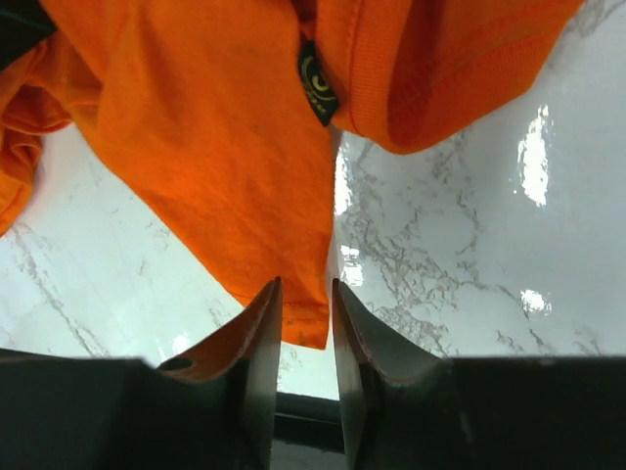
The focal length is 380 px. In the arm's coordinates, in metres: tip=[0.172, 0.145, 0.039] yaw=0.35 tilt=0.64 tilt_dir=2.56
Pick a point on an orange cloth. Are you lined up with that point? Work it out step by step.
Orange cloth: pixel (183, 93)
Where the gripper would land if it went straight down: (331, 262)
Gap right in the image ~ -0.044 m
Gap up in the image ~ 0.071 m
Image right, in the arm's axes = (cos(yaw), sin(yaw)) = (cos(0.35), sin(0.35)) = (0.939, 0.343)
Image up, in the arm's axes = (-sin(yaw), cos(yaw)) = (-0.343, 0.939)
Move = gap right * image right + gap up * image up = -0.044 * (0.939, 0.343) + 0.071 * (-0.343, 0.939) = (-0.066, 0.052) m
New position = tip + move = (0.172, 0.145) + (-0.066, 0.052) = (0.106, 0.197) m
Length of the move = sqrt((-0.066)**2 + 0.052**2) = 0.084 m
Lined up (within 0.02 m)? 0.084 >= 0.02, so no
